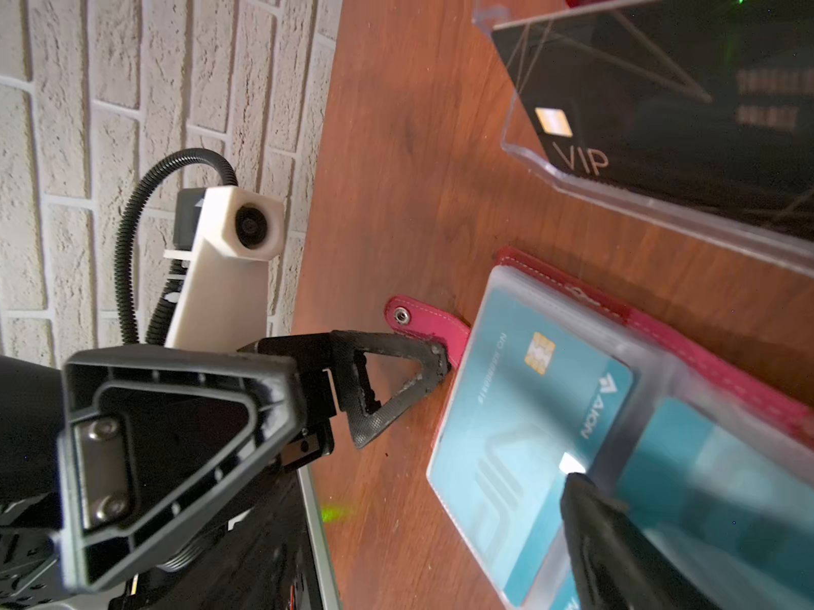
Camera's view: is rightward or leftward the way to push the teal credit card near (540,392) so it ends up touching the black VIP card near (754,111)? rightward
If a loop walks image rows from top to bottom, which of the black VIP card near (754,111) or the teal credit card near (540,392) does it hit first? the black VIP card
Hit the black VIP card near (754,111) from its left side, as seen in the image: would it move toward the picture's middle? no
What sign is the teal credit card near (540,392)'s horizontal offset from centre if leftward counts as positive, positive or negative? negative
